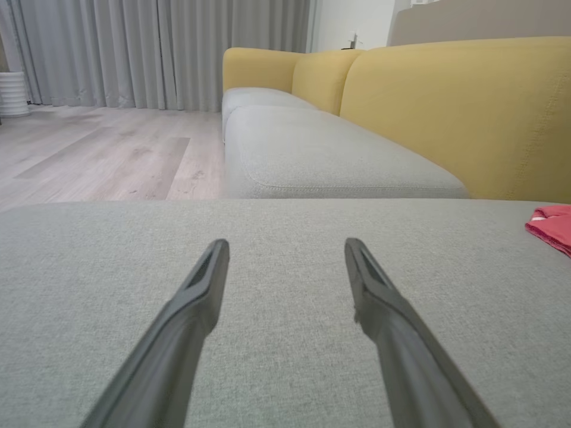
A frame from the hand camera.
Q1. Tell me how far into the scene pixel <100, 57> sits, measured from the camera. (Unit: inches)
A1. 119in

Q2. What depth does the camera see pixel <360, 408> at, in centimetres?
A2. 16cm

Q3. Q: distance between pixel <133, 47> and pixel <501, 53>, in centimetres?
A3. 343cm

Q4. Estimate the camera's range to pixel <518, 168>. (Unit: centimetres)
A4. 64cm

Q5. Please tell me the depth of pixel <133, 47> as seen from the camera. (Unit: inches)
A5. 120in

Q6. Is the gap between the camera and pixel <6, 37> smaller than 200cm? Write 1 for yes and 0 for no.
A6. 0

